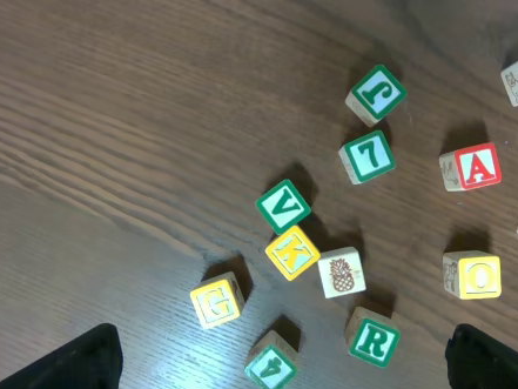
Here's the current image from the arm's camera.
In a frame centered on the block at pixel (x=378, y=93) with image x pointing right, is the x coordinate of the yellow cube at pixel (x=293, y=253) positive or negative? negative
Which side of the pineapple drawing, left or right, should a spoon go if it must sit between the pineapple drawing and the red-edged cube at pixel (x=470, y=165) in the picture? right
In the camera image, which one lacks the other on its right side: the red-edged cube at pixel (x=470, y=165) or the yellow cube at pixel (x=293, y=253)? the red-edged cube
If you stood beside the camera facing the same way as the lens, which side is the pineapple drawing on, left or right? right
